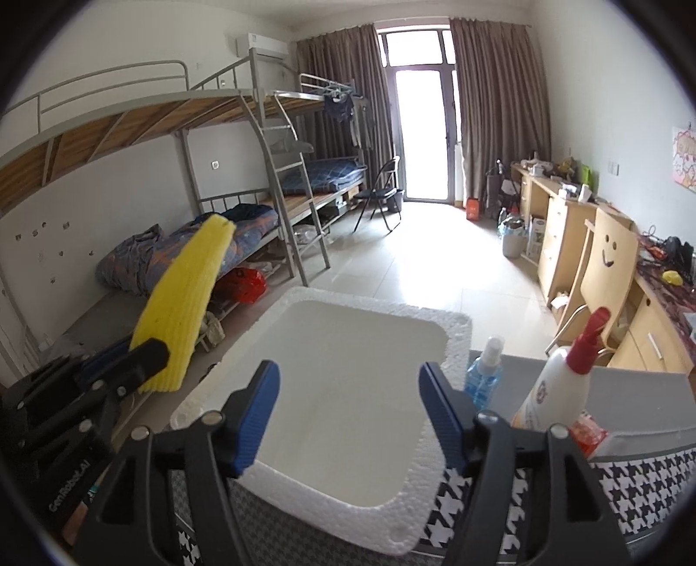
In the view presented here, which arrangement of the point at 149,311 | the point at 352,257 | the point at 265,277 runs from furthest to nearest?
the point at 352,257
the point at 265,277
the point at 149,311

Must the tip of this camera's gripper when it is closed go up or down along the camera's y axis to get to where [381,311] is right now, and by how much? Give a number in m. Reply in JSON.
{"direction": "up", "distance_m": 0.025}

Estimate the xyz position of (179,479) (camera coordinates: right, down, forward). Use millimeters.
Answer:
(-209, 225, 220)

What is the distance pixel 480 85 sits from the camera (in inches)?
82.96

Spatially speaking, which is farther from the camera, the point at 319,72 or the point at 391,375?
the point at 319,72

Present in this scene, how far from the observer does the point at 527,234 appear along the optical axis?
73.52 inches

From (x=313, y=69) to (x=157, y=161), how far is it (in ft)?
8.307

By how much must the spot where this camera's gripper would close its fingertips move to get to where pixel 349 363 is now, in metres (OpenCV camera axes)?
(-0.001, 0.027, 0.120)

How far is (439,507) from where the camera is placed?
0.627 feet

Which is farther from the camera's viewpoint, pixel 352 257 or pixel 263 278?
pixel 352 257

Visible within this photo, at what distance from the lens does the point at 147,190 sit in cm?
156.0

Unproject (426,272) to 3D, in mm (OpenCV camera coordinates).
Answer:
(583, -180, 1947)

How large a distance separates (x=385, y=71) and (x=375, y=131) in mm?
873

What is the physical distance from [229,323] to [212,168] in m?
1.591

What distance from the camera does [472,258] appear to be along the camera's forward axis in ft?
6.750

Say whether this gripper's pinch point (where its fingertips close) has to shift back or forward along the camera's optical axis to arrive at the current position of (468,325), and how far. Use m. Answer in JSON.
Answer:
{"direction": "forward", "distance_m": 0.056}

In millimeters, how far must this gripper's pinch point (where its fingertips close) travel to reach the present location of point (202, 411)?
109

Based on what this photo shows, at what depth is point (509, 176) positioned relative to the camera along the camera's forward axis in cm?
227.2

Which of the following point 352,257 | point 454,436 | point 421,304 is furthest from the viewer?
point 352,257

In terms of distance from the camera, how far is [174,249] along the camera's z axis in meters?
1.040

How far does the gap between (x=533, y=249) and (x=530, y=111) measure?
74.52 inches

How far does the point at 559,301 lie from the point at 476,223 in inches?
66.21

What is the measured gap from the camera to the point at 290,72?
8.740 feet

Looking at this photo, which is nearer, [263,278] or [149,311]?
[149,311]

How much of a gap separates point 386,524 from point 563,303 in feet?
5.452

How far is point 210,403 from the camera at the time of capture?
0.156 meters

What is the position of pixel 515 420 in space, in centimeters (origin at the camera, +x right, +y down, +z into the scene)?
(18.4, 13.7, 23.0)
